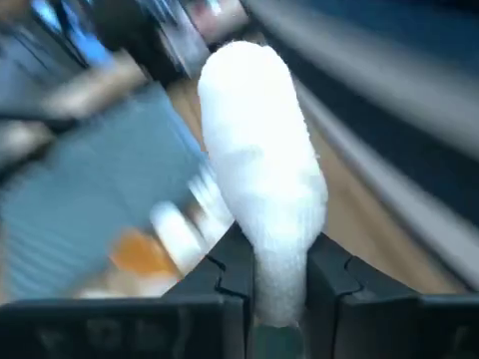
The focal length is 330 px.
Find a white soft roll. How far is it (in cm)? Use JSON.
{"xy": [263, 171], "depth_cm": 8.6}
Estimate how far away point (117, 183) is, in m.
0.443
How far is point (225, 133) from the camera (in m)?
0.089
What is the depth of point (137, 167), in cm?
44.5
